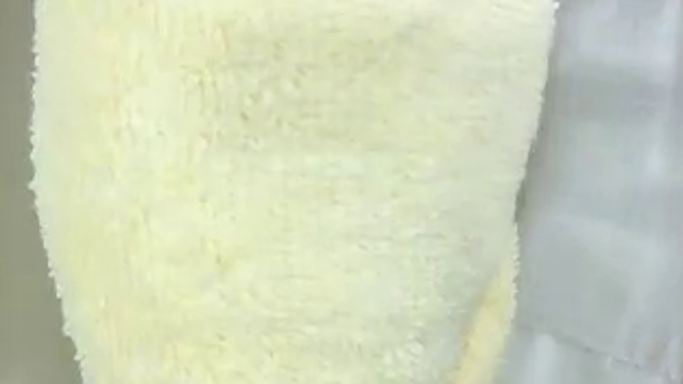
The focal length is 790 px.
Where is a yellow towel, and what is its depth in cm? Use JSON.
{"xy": [289, 77], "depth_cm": 9.2}
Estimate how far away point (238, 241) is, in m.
0.099
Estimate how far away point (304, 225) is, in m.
0.098
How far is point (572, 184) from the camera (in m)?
0.240
